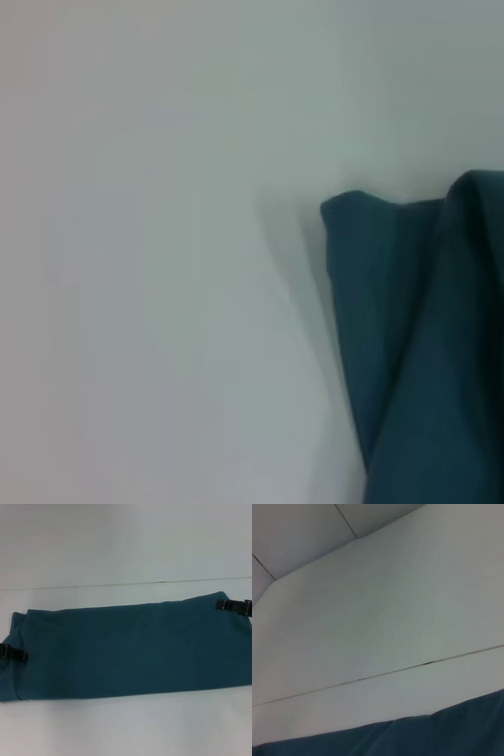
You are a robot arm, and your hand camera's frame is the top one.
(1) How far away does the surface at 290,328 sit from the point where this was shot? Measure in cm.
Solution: 23.4 cm
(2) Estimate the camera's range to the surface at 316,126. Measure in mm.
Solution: 267 mm
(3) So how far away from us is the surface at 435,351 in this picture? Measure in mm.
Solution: 233 mm
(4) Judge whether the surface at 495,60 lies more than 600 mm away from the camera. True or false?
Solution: False
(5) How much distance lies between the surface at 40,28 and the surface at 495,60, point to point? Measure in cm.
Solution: 13.8 cm
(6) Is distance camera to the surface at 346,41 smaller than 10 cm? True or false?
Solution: False
